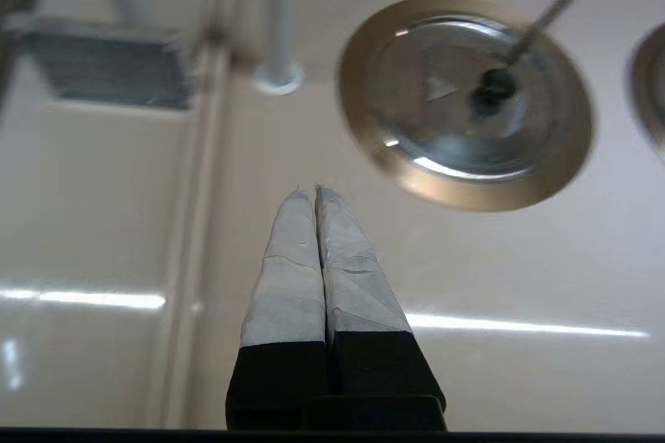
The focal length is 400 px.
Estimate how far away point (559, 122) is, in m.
0.48
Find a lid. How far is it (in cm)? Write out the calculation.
Location: (455, 133)
Edge pixels: (340, 106), (592, 106)
Size in the image = 592 − 340 = 252 px
Physical size ≈ 31.7 cm
Distance = focal length × physical size / size in the image = 400 × 31.7 / 252 = 50.3 cm
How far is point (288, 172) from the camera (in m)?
0.44
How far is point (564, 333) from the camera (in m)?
0.39
